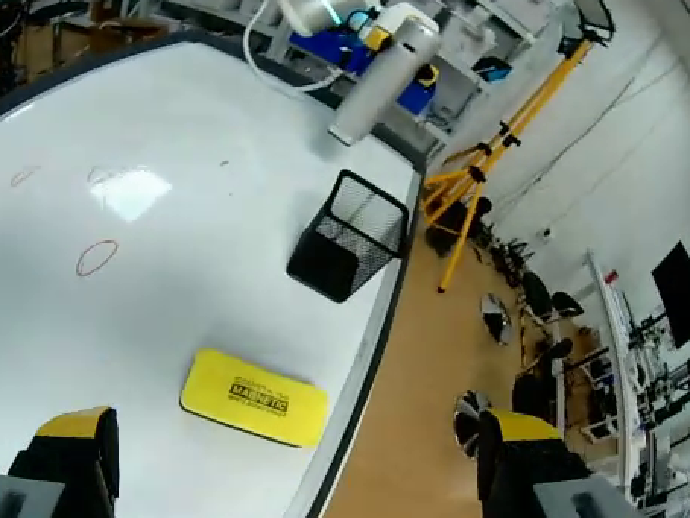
Measured from the camera, the point at (274, 189) is 0.382 m away.
The difference in camera distance, the point at (473, 362) minus the point at (245, 221), is 1.286 m.
In the real scene, the point at (132, 304) and the point at (549, 164) are separated by 2.716 m, point to point.
In this photo, of the point at (132, 304) and the point at (519, 180), the one closer to the camera is the point at (132, 304).
